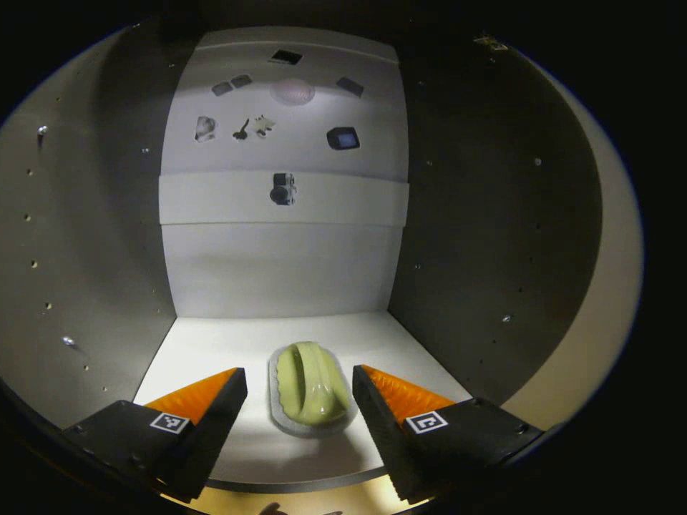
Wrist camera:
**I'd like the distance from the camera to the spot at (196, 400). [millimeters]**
Approximately 76 mm

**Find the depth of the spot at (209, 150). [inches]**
Approximately 9.1 in

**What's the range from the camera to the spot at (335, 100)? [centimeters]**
Approximately 26.2 cm

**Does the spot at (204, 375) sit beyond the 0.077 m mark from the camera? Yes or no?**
Yes

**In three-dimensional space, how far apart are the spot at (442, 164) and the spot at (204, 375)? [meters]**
Approximately 0.400 m

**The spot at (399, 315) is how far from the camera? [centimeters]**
Approximately 35.6 cm

